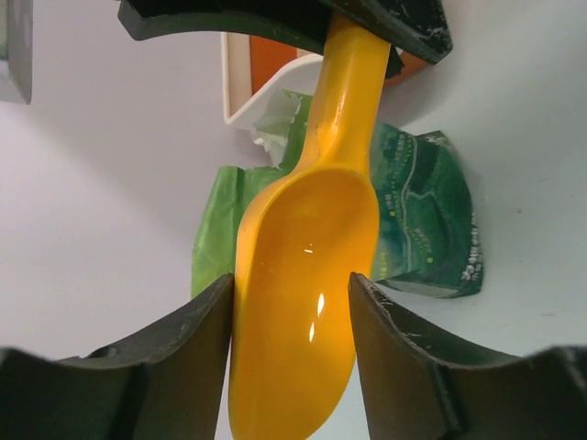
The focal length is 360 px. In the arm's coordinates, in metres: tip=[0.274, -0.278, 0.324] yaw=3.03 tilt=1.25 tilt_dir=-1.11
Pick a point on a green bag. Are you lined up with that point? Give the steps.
Green bag: pixel (428, 256)
Where the gripper would land if it went straight down: (292, 265)
Gap right in the picture ≈ -0.101 m (measured parallel to the ground, though from here the point appears right of the landing spot)
Gap up in the picture ≈ -0.008 m (measured parallel to the ground, though from here the point appears above the landing spot)
Picture right, in the arm's axes = (cos(yaw), sin(yaw)) = (cos(3.03), sin(3.03)) = (-0.994, 0.111)
Picture up, in the arm's axes = (-sin(yaw), cos(yaw)) = (-0.111, -0.994)
Move = gap right * picture right + gap up * picture up = -0.101 * (-0.994, 0.111) + (-0.008) * (-0.111, -0.994) = (0.101, -0.003) m
New position = tip + move = (0.274, -0.278) + (0.101, -0.003) = (0.375, -0.281) m
Distance to move = sqrt(0.101^2 + (-0.003)^2) = 0.101 m
Lined up (within 0.02 m)? 0.101 >= 0.02, so no
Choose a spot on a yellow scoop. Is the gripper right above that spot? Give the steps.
Yellow scoop: pixel (308, 231)
Where the gripper would land if it went straight down: (292, 265)
Gap right in the picture ≈ -0.008 m (measured parallel to the ground, though from here the point appears right of the landing spot)
Gap up in the picture ≈ 0.014 m
Picture right, in the arm's axes = (cos(yaw), sin(yaw)) = (cos(3.03), sin(3.03)) = (-0.994, 0.111)
Picture up, in the arm's axes = (-sin(yaw), cos(yaw)) = (-0.111, -0.994)
Move = gap right * picture right + gap up * picture up = -0.008 * (-0.994, 0.111) + 0.014 * (-0.111, -0.994) = (0.006, -0.015) m
New position = tip + move = (0.274, -0.278) + (0.006, -0.015) = (0.280, -0.293) m
Distance to move = sqrt(0.006^2 + (-0.015)^2) = 0.016 m
Lined up (within 0.02 m)? 0.016 < 0.02, so yes
